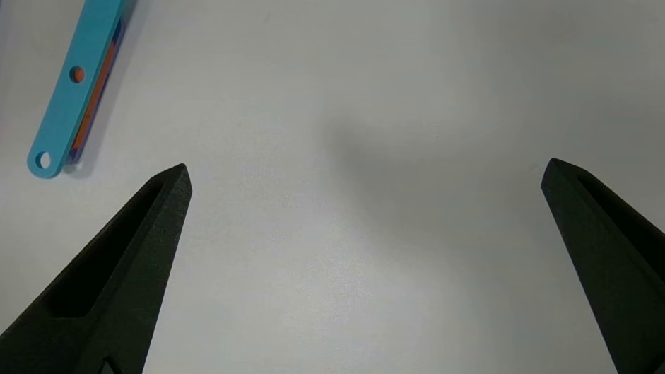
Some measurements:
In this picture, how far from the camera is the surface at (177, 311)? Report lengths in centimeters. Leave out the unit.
24.6

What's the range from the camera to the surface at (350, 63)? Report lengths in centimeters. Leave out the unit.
23.1

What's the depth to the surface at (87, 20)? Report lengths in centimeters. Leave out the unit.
24.3

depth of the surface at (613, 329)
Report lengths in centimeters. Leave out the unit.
9.0

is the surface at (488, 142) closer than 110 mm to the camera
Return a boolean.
False

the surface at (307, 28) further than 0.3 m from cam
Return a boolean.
False

